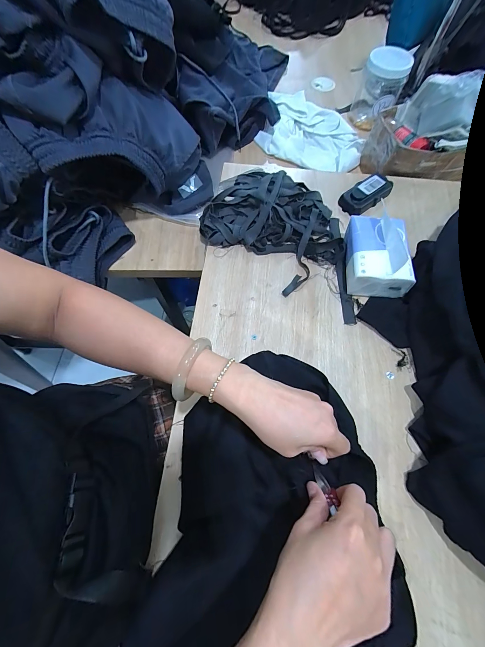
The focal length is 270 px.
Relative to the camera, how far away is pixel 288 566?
0.684 ft

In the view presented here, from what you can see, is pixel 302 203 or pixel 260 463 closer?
pixel 260 463

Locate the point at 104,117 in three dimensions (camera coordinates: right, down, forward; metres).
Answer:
(-0.201, -0.301, 0.397)

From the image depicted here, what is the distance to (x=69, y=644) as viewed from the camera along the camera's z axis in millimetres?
237

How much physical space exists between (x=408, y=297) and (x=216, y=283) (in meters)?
0.301

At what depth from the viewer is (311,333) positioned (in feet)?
1.378

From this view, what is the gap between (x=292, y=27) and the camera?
2.844 ft

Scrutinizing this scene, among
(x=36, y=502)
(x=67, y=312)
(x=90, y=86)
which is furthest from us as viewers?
(x=90, y=86)

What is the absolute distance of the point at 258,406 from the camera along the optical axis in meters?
0.255

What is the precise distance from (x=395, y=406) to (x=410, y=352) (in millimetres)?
84

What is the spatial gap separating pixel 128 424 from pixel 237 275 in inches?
10.65

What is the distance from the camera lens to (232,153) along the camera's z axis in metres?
0.635

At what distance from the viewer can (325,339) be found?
419 millimetres

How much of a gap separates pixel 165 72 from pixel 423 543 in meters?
0.797

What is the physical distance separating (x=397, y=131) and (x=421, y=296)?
362 mm

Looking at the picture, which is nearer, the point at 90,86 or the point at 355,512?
the point at 355,512

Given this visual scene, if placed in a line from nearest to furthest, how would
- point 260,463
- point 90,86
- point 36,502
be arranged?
1. point 36,502
2. point 260,463
3. point 90,86

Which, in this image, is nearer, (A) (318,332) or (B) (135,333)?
(B) (135,333)

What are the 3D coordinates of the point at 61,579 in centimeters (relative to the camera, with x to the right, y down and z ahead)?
(-15.1, 21.4, 22.7)

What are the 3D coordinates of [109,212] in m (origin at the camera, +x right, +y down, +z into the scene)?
(-0.246, -0.204, 0.502)

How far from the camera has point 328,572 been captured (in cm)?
19.7

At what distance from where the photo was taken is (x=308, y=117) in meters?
0.632

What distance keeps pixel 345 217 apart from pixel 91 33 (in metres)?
0.459
